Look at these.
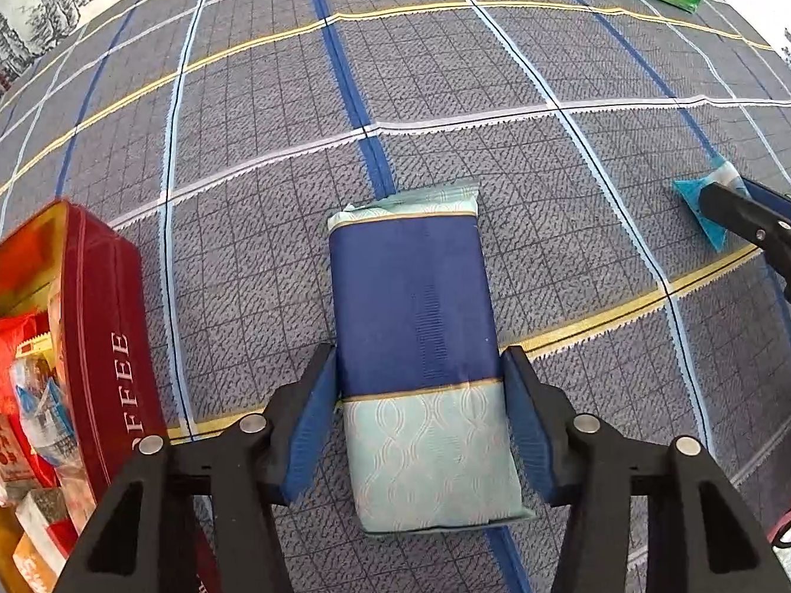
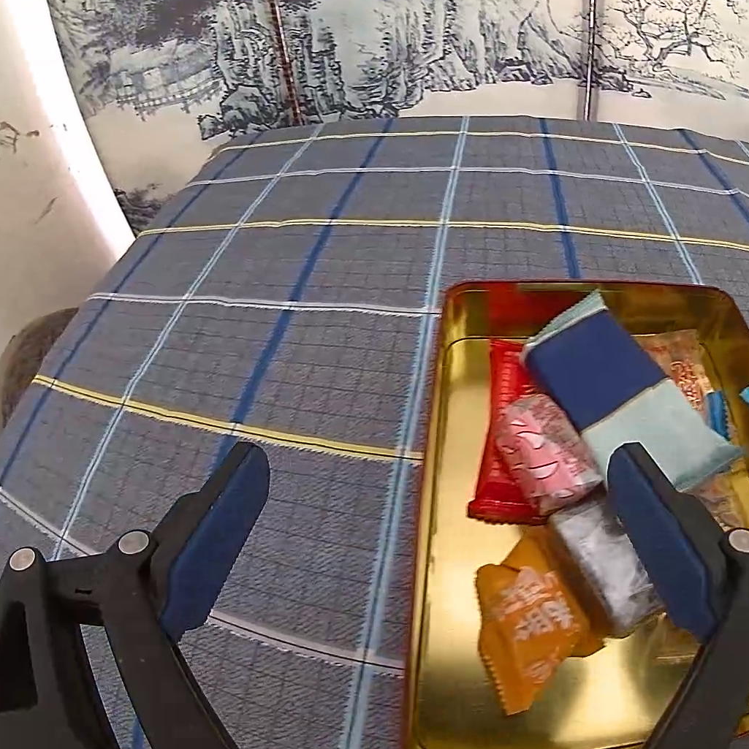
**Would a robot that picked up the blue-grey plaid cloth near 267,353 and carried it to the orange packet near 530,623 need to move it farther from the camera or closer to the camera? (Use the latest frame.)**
closer

